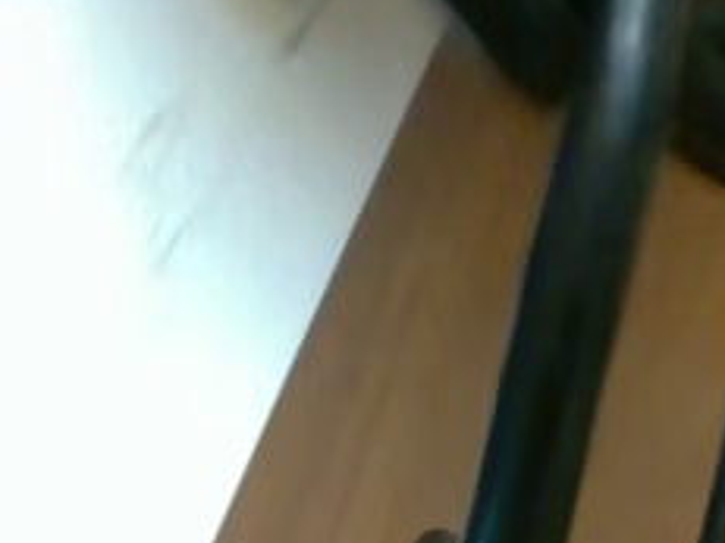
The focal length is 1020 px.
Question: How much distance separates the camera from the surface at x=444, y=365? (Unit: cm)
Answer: Approx. 66.7 centimeters

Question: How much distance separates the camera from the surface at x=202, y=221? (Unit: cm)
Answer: Approx. 74.7 centimeters

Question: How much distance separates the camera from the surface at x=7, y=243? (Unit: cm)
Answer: Approx. 63.8 centimeters

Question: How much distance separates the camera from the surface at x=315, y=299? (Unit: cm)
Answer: Approx. 81.6 centimeters

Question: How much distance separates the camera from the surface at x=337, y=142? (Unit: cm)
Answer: Approx. 87.2 centimeters

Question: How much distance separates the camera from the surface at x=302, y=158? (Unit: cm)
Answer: Approx. 83.7 centimeters

